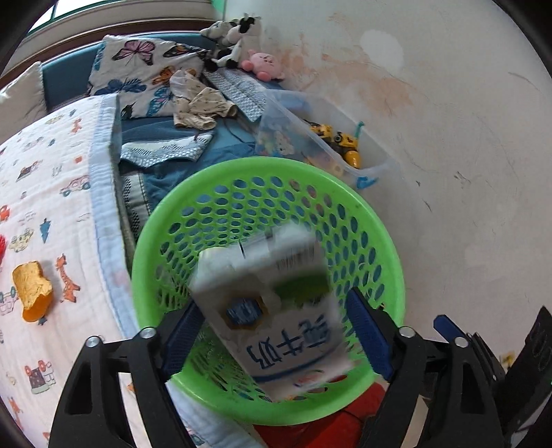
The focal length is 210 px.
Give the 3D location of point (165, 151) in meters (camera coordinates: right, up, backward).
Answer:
(-0.382, 0.288, -0.624)

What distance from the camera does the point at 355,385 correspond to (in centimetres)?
14.3

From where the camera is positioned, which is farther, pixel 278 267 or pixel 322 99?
pixel 322 99

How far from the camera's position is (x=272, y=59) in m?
0.763

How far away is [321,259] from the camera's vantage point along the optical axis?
9.8 cm

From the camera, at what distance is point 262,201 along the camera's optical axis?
0.281m

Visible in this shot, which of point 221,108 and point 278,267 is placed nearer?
point 278,267

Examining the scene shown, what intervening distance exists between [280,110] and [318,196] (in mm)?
441

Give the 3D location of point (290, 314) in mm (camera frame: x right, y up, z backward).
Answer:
(7, -40, -99)

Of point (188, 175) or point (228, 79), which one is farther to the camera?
point (228, 79)

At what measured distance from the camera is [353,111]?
26.99 inches

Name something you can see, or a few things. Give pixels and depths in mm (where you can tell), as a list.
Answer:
- white printed quilt (51,206)
- green perforated plastic basket (362,220): 247 mm

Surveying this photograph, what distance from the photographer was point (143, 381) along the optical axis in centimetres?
4.5

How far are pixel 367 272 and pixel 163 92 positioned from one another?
1011 millimetres

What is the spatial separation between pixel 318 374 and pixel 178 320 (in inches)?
3.45

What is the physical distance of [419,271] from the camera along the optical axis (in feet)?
2.326

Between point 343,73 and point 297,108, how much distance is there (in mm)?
249

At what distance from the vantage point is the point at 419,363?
0.052 m
